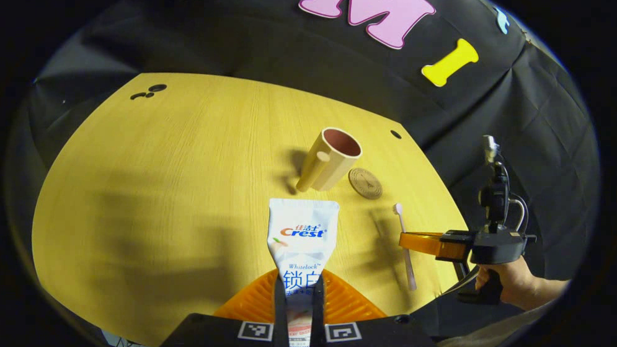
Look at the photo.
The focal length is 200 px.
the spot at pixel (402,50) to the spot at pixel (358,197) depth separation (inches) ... 3
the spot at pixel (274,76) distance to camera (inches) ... 22
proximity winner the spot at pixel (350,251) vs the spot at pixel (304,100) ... spot at pixel (350,251)
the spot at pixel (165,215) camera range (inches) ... 9
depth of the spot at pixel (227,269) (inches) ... 8
